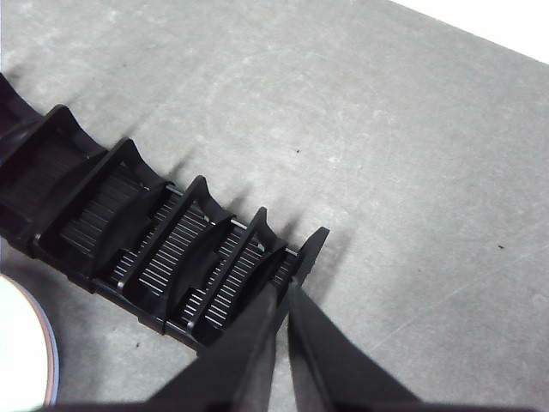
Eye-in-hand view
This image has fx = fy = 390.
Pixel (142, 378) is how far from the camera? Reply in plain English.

Seen from the camera, pixel (142, 378) lies at a depth of 30.6 centimetres.

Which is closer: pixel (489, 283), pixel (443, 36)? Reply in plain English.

Checking pixel (489, 283) against pixel (443, 36), the one with less depth is pixel (489, 283).

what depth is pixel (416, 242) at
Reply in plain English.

The camera sees pixel (416, 242) at a depth of 37.6 centimetres.

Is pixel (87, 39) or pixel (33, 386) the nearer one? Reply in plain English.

Of pixel (87, 39) and pixel (33, 386), the lower depth value goes to pixel (33, 386).

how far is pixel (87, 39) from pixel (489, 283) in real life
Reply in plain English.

As the crow flies, pixel (489, 283) to pixel (87, 39) is 50.8 centimetres.

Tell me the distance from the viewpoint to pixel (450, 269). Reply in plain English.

From the viewpoint of this photo, pixel (450, 269) is 36.6 centimetres away.

